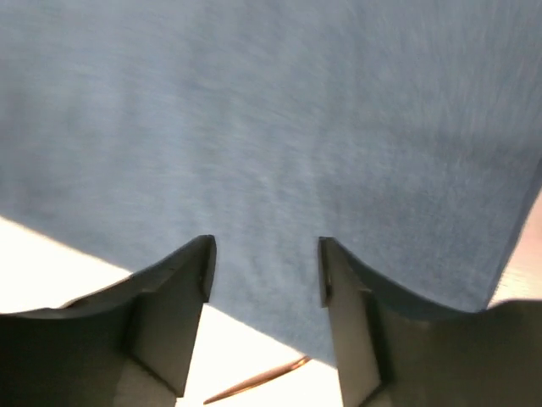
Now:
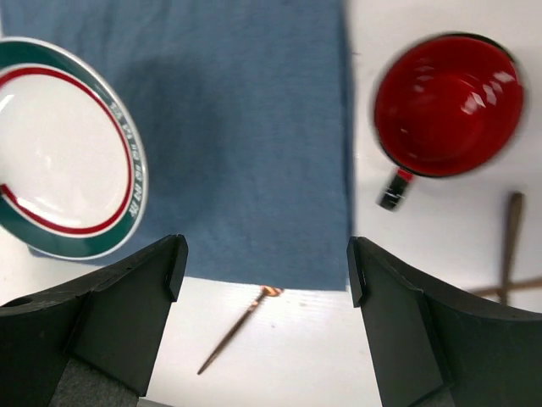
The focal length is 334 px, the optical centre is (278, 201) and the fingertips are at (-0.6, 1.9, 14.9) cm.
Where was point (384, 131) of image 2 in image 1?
out of view
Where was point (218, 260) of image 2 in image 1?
[260, 303]
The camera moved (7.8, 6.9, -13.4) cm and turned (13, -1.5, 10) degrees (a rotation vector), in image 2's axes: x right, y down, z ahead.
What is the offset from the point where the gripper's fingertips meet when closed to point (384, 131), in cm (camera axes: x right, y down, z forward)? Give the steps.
In image 1: out of view, so can't triangulate
Depth by eye ≈ 23.7 cm
Right of the camera = (x - centre x) * depth / focal length = (384 - 278) * 23.7 / 334 = 7.5 cm
Down from the camera = (y - centre y) * depth / focal length = (131 - 201) * 23.7 / 334 = -5.0 cm
Offset = (right, down, depth) - fingertips = (7.5, -5.0, 23.7) - (-0.6, 1.9, 14.9) = (8.1, -6.9, 8.8) cm
Would the fingertips close on that exact spot? no
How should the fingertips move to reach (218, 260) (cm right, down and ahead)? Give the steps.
In image 1: (260, 303)
Lens distortion: small
With the camera's turn undone = (260, 303) rotated by (-13, 1.5, -10) degrees = (294, 394)
Shift in y = 394 - 260 = 134 px
Pixels from centre = 394 - 201 = 193 px
Depth = (focal length * move down - pixels from centre * move ahead) / shift = (334 * 6.9 - 193 * (-13.4)) / 134 = (2304.6 - (-2586.2)) / 134 = 4890.8 / 134 = 36.5 cm
Right of the camera = (x - centre x) * depth / focal length = (218 - 278) * 36.5 / 334 = -6.6 cm
Down from the camera = (y - centre y) * depth / focal length = (260 - 201) * 36.5 / 334 = 6.4 cm
Offset = (right, down, depth) - fingertips = (-6.6, 6.4, 36.5) - (-0.6, 1.9, 14.9) = (-6.0, 4.5, 21.6) cm
Would the fingertips close on that exact spot? no
